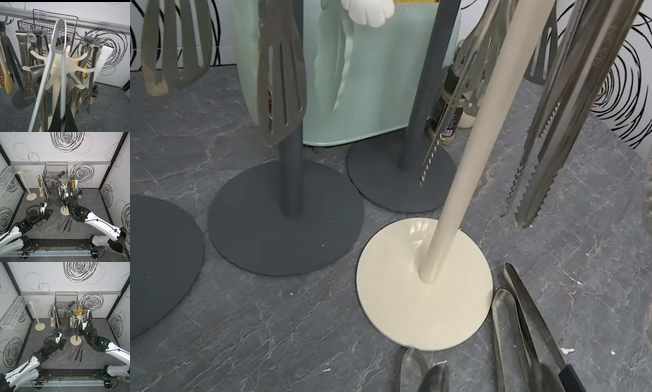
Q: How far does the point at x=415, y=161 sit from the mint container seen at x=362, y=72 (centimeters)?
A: 11.9 centimeters
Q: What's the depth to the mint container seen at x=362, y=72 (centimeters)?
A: 42.1 centimeters
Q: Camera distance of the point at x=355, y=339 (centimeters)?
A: 34.8 centimeters
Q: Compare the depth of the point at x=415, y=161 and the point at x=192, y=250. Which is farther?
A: The point at x=415, y=161
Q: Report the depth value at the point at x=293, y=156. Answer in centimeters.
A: 35.8 centimeters
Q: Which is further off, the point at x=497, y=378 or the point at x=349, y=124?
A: The point at x=349, y=124
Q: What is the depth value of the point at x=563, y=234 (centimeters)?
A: 45.4 centimeters
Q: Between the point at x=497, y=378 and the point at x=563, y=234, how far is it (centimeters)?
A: 20.2 centimeters
